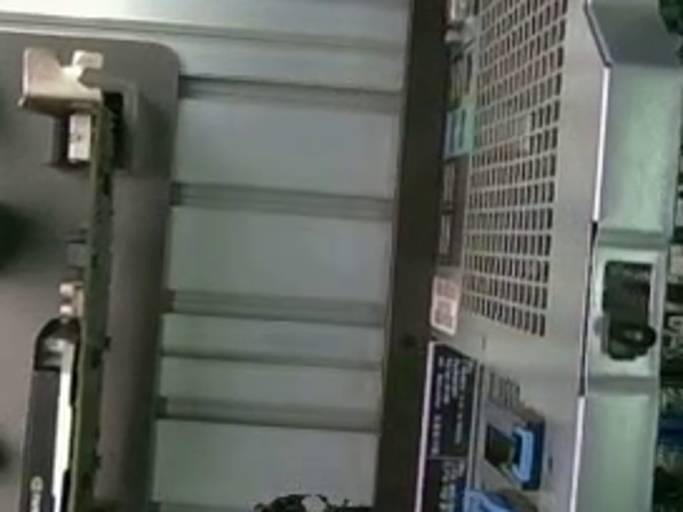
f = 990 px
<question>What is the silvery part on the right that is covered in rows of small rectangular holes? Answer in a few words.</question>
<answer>A perforated metal panel</answer>
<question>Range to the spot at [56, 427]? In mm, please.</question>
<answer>280</answer>
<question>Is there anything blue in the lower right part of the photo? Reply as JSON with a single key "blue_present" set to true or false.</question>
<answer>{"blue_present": true}</answer>
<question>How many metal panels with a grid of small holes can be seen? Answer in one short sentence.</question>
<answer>There is one metal panel with a grid of small holes.</answer>
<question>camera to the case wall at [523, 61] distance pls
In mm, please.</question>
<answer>265</answer>
